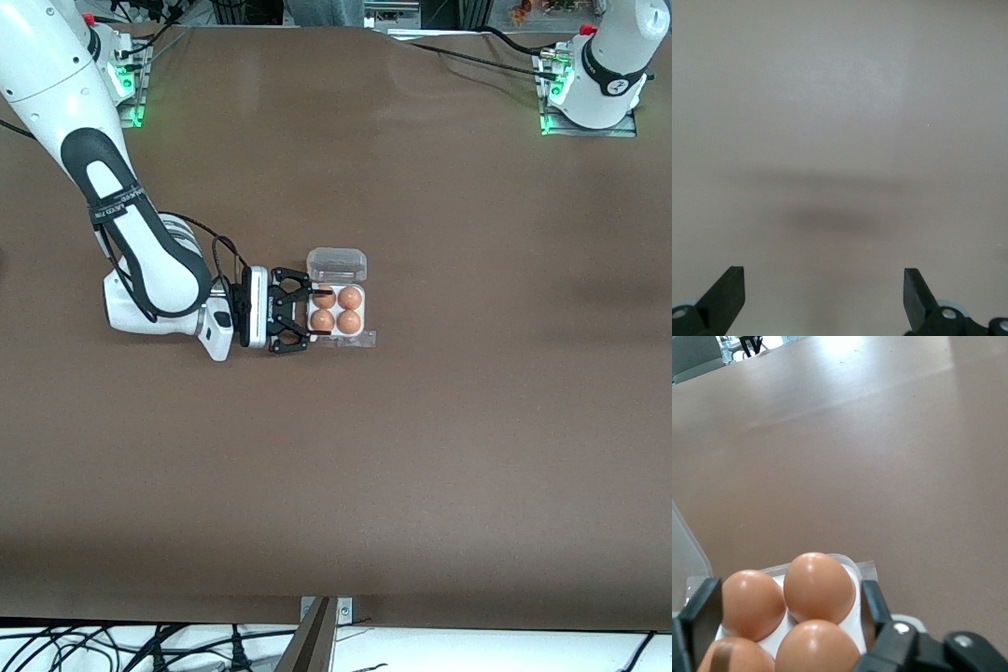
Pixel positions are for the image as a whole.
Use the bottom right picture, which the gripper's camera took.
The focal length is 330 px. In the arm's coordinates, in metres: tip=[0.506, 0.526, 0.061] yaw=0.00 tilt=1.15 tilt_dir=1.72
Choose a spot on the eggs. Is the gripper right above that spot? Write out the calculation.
Eggs: pixel (820, 587)
Going straight down, the gripper lands at: (809, 621)
Error right in the picture ~ 0.010 m
Error up in the picture ~ 0.013 m
Picture right, in the arm's axes = (cos(yaw), sin(yaw)) = (cos(0.00), sin(0.00)) = (1.000, 0.000)
Picture up, in the arm's axes = (-sin(yaw), cos(yaw)) = (0.000, 1.000)
Move = error right * picture right + error up * picture up = 0.010 * (1.000, 0.000) + 0.013 * (0.000, 1.000) = (0.010, 0.013) m
Target = tip + move = (0.506, 0.526) + (0.010, 0.013) = (0.516, 0.539) m
Distance to move = sqrt(0.010**2 + 0.013**2) = 0.016 m
Lined up (within 0.02 m)? 0.016 < 0.02, so yes
